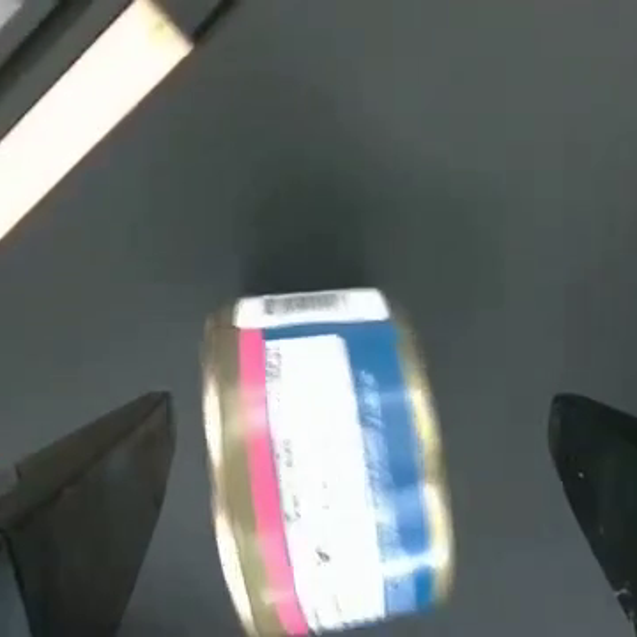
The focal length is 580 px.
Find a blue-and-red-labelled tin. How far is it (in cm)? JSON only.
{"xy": [333, 524], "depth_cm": 10.7}
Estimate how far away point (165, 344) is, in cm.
18.5
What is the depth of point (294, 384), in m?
0.11
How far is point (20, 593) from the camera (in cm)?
5.9
